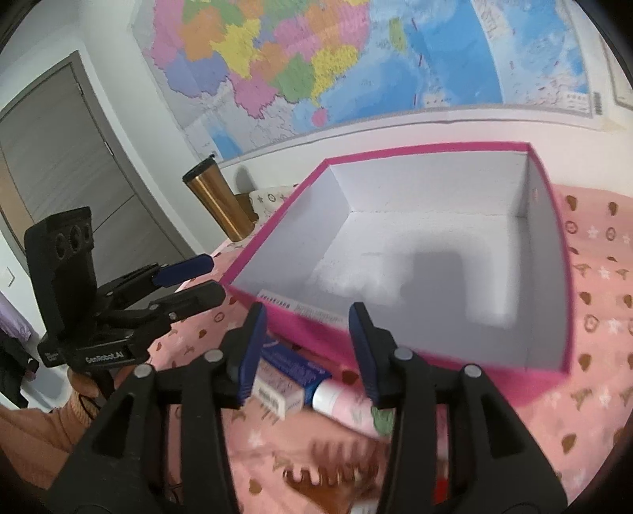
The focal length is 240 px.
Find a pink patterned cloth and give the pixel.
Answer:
(594, 277)

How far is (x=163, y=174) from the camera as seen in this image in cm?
101.1

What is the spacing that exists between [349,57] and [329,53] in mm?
31

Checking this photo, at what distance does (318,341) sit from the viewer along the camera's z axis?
7.26 inches

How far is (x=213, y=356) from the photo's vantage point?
0.07m

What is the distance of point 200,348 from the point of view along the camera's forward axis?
0.32 m

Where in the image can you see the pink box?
(548, 222)

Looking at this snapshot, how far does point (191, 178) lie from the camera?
17.58 inches

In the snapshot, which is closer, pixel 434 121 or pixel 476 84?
pixel 476 84

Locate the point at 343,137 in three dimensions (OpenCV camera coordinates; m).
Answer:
(0.059, -0.174, 0.354)

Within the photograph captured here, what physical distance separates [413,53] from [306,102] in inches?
7.50

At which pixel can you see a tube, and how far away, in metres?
[340,399], 0.168 metres

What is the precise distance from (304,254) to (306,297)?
58 millimetres

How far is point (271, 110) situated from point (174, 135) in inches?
19.54

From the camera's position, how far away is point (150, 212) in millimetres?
1212

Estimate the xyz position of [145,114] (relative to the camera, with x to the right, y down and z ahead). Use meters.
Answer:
(-0.640, -0.531, 0.701)

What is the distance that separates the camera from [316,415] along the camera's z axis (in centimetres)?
17.9

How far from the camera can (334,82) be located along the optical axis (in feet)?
0.94

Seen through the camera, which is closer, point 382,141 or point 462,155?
point 462,155

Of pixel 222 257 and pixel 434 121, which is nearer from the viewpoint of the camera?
pixel 434 121
